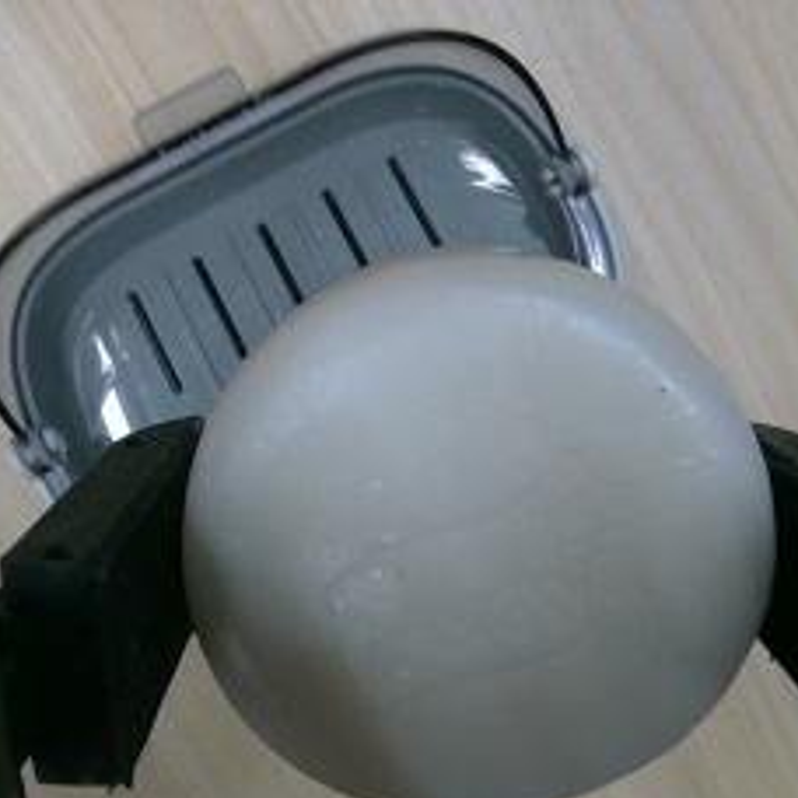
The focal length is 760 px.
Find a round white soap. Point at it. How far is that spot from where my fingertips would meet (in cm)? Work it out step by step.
Where the fingertips would meet: at (454, 463), depth ~ 11.2 cm
Round white soap: at (481, 537), depth ~ 7.6 cm
Ahead = object depth - fingertip depth = 7.6 - 11.2 = -3.6 cm
Right of the fingertips ~ 0.0 cm
Down from the fingertips ~ 0.5 cm
Total distance = sqrt(ahead**2 + right**2 + down**2) = sqrt((-3.6)**2 + 0.0**2 + 0.5**2) = 3.6 cm
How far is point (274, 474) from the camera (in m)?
0.076
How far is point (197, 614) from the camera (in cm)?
8.5
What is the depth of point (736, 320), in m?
0.214
